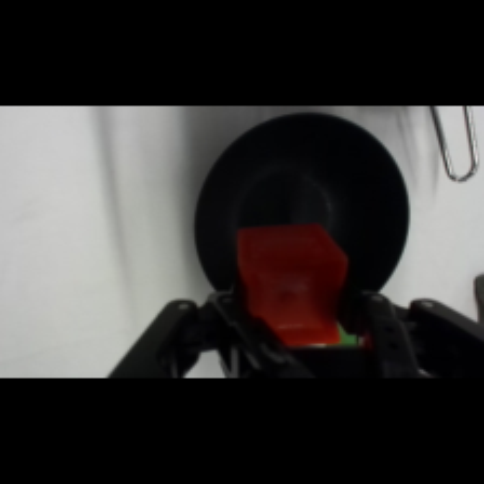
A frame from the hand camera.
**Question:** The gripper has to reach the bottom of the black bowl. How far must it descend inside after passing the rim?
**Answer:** about 56 millimeters

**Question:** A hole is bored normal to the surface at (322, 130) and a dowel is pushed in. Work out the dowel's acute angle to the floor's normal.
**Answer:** about 68 degrees

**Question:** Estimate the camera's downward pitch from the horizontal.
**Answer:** about 79 degrees

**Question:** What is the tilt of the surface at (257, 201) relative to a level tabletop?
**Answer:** about 1 degree

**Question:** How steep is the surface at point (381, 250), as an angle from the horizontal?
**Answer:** about 63 degrees

